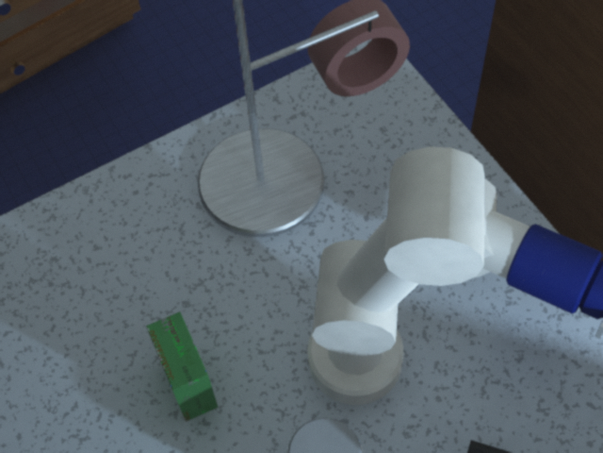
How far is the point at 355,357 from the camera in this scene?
3.242 ft

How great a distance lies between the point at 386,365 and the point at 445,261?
290 mm

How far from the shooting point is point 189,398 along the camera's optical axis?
1000 mm

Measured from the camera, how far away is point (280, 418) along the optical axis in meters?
1.044

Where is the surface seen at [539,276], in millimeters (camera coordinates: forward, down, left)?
(982, 52, -243)

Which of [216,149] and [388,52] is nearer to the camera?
[388,52]

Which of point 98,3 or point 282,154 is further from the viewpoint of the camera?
point 98,3

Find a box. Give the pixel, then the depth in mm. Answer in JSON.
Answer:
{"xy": [183, 366], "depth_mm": 978}

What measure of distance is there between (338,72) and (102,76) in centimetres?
109.3

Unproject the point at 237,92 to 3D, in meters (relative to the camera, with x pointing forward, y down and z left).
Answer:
(2.055, -0.285, 0.136)

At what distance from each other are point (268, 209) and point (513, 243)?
0.312 meters

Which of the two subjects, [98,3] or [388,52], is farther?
[98,3]

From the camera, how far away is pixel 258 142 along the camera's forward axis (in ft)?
3.674

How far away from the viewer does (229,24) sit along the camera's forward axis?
2.157m

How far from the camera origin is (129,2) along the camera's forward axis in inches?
77.35

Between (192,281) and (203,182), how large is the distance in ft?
0.431

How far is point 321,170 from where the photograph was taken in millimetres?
1192

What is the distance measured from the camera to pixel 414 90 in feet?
4.159
